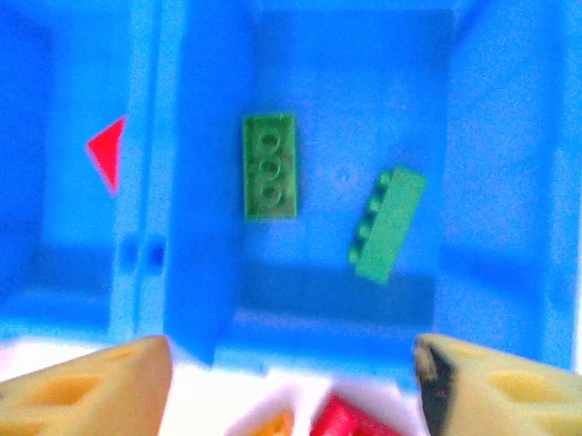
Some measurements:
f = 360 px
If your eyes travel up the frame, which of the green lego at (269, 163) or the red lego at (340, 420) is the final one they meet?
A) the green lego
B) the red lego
A
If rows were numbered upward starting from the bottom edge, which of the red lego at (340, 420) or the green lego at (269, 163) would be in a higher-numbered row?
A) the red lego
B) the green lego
B
